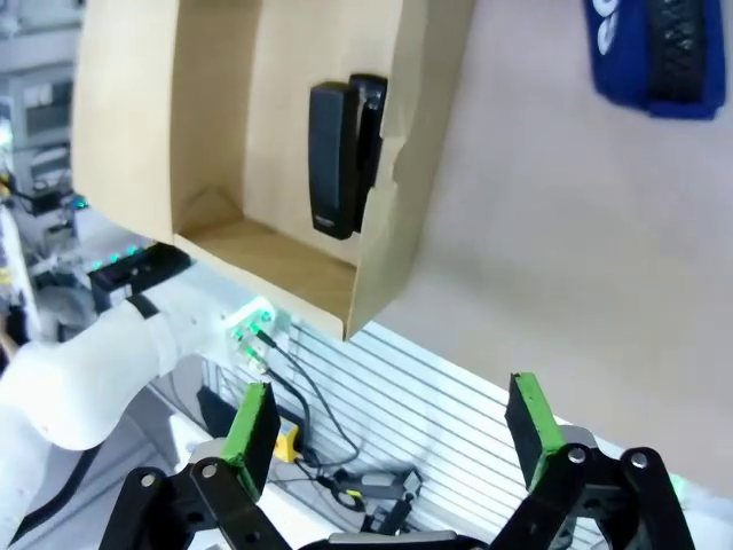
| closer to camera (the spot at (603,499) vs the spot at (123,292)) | the spot at (603,499) |
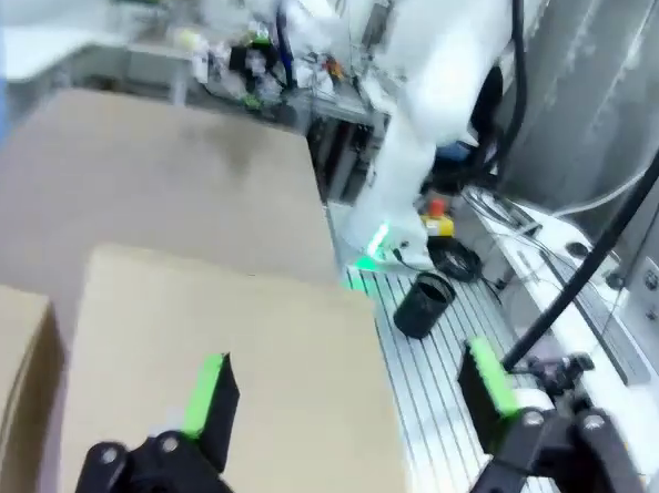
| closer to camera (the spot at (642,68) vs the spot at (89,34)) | the spot at (89,34) |
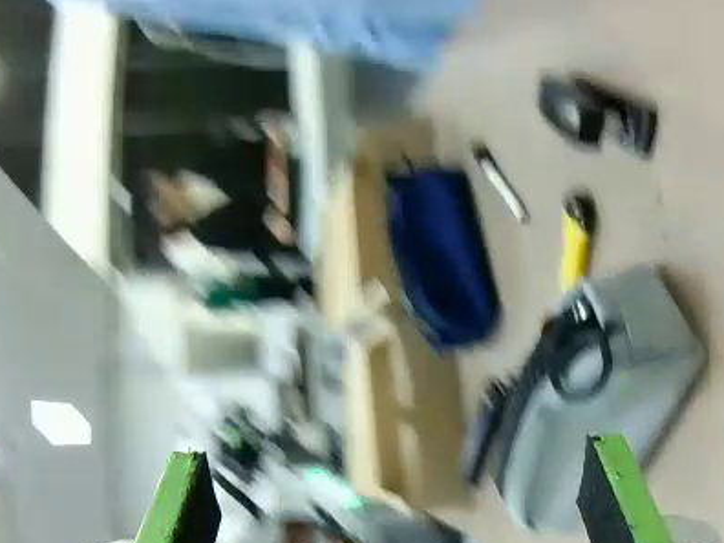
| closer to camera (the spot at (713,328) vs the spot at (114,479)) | the spot at (713,328) |
